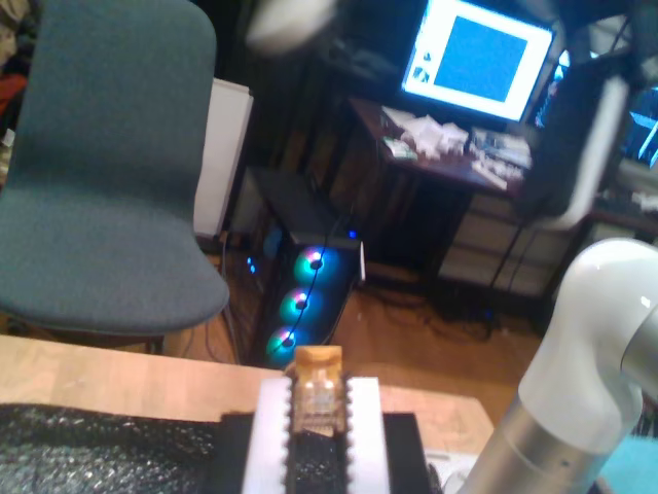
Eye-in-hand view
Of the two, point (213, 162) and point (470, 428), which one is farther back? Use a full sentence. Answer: Between point (213, 162) and point (470, 428), the one lying at greater depth is point (213, 162).
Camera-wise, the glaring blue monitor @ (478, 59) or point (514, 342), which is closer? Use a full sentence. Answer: Looking at the glaring blue monitor @ (478, 59) and point (514, 342), the camera sits closer to the glaring blue monitor @ (478, 59).
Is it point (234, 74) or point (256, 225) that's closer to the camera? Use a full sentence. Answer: Comparing point (234, 74) with point (256, 225), the nearer to the camera is point (256, 225).
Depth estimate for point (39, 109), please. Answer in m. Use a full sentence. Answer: Judging by eye, point (39, 109) is 1.33 metres from the camera.
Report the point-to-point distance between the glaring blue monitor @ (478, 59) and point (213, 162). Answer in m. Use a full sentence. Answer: Taking depth into account, the glaring blue monitor @ (478, 59) and point (213, 162) are 1.03 metres apart.
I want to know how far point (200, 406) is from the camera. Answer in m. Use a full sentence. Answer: Seen from the camera, point (200, 406) lies at a depth of 0.67 metres.
